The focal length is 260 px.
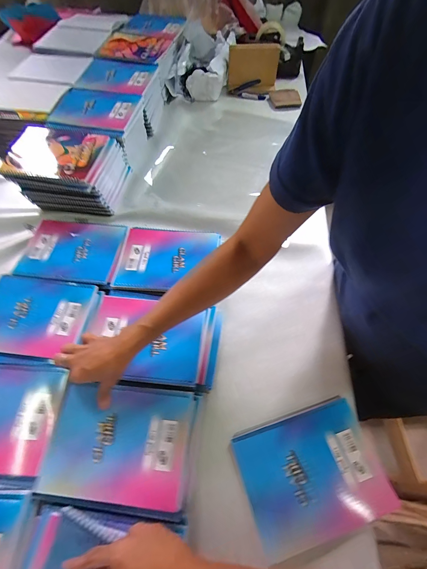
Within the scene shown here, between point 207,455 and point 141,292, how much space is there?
11.84 inches

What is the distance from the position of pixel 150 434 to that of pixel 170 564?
0.503ft

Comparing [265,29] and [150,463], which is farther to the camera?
[265,29]

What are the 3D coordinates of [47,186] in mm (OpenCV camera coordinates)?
(-359, -213, 559)

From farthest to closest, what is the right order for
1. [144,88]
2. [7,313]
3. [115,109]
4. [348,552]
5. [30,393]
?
[144,88]
[115,109]
[7,313]
[30,393]
[348,552]

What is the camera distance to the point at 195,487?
1.211 ft

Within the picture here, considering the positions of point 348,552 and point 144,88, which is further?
point 144,88

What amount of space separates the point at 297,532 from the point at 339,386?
0.208 metres

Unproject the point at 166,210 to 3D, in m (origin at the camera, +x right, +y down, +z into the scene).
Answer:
(-0.116, -0.183, 0.636)

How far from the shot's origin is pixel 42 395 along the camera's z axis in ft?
1.349

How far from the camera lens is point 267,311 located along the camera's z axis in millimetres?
516

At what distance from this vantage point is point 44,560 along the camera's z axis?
1.076ft

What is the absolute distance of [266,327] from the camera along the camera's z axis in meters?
0.497

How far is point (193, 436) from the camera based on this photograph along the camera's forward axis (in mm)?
396

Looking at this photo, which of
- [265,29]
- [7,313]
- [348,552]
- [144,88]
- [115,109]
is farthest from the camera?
[265,29]

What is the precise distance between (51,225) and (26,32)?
105.7 centimetres

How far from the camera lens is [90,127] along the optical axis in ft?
2.016

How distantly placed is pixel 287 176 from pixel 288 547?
0.460 metres

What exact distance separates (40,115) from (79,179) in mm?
283

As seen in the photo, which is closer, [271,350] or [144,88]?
[271,350]

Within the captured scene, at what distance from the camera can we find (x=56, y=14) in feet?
2.990

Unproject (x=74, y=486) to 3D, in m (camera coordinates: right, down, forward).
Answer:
(-0.193, 0.280, 0.358)

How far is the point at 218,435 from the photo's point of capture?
1.331 ft
